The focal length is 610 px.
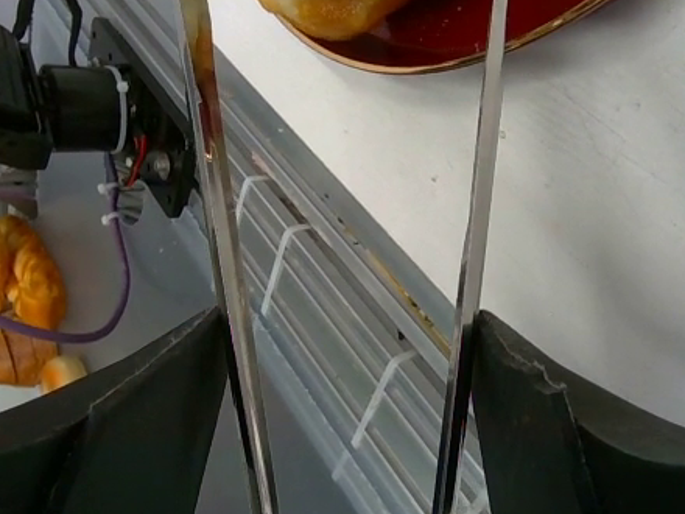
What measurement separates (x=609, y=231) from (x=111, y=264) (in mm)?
491

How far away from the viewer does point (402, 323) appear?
0.279 meters

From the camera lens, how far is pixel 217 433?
449 millimetres

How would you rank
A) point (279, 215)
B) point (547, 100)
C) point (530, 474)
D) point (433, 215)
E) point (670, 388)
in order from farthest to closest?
point (279, 215) → point (433, 215) → point (547, 100) → point (670, 388) → point (530, 474)

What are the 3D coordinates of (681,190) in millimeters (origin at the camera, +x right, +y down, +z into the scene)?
(99, -19, 172)

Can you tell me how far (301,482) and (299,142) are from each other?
0.199 m

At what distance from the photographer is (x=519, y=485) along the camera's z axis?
99 millimetres

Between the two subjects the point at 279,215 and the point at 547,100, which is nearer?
the point at 547,100

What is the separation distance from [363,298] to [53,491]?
23.1 centimetres

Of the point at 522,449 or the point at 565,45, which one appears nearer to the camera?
the point at 522,449

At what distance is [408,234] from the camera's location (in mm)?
263

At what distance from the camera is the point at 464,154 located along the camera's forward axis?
0.766ft

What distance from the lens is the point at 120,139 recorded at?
45.9 centimetres

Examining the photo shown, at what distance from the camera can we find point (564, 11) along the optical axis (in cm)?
16.5

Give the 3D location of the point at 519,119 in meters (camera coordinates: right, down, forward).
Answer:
(0.063, -0.049, 0.212)

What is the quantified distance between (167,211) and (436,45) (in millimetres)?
280

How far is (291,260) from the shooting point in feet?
1.137

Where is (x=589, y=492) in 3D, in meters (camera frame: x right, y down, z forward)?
(0.028, 0.026, 0.066)

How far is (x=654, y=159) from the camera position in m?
0.176

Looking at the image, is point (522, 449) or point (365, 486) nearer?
point (522, 449)

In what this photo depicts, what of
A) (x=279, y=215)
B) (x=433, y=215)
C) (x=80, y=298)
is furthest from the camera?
(x=80, y=298)

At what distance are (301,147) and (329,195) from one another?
1.30 inches

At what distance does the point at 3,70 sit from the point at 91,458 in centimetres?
38.6
